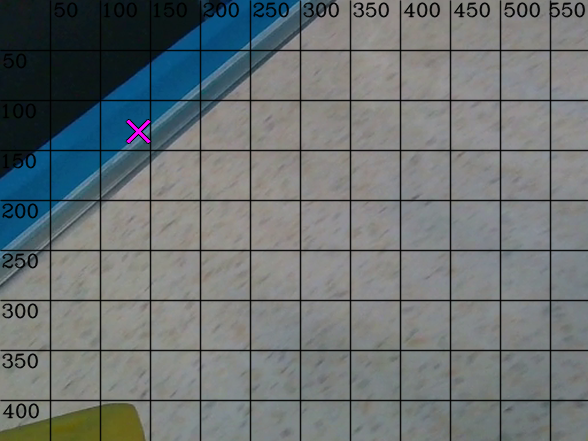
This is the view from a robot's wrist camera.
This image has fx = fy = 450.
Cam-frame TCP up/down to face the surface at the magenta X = up
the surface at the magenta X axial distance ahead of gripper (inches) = 8.0
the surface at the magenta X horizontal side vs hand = left
